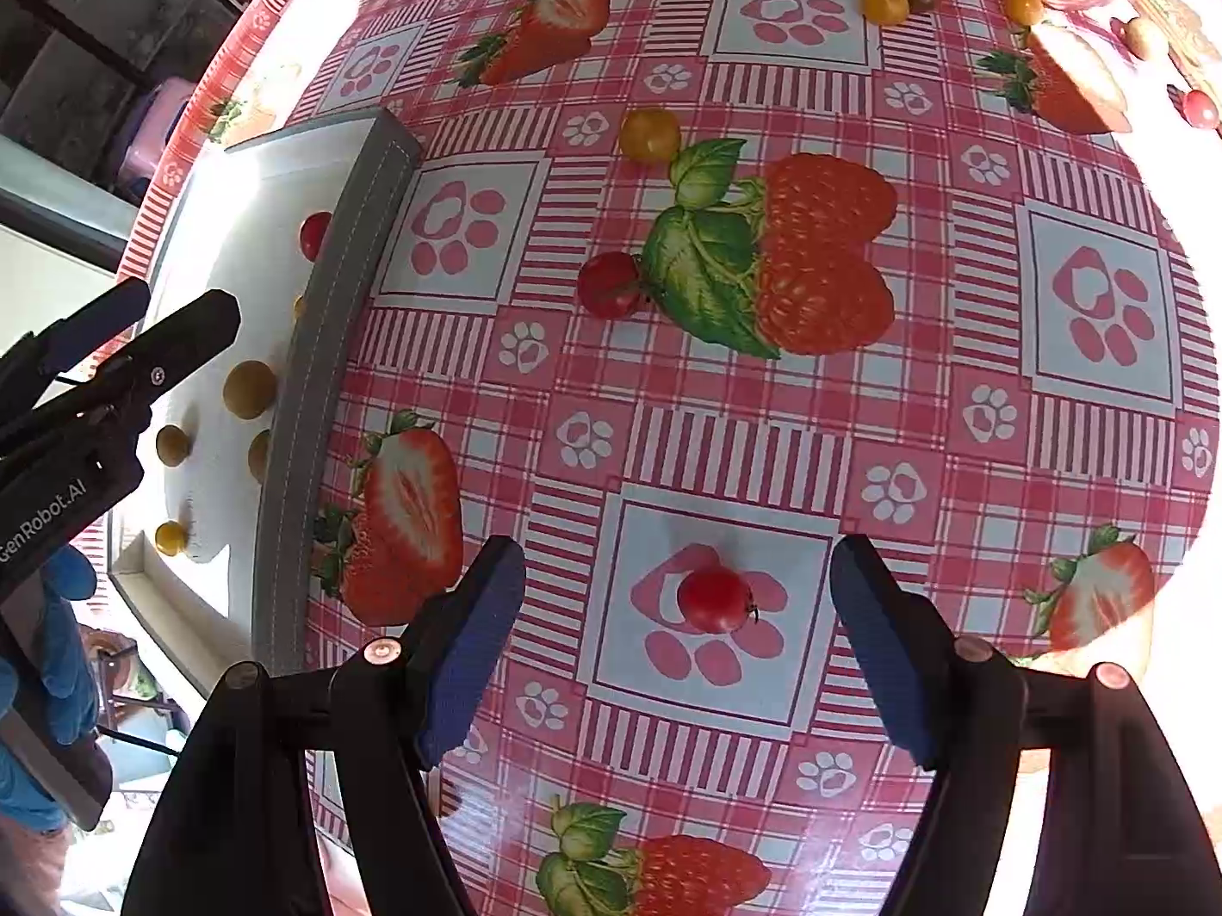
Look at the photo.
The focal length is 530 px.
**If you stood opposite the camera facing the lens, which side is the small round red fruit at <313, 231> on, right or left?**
right

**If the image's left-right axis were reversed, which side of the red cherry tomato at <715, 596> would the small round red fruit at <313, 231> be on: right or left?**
right

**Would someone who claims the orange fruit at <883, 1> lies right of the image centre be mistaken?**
no

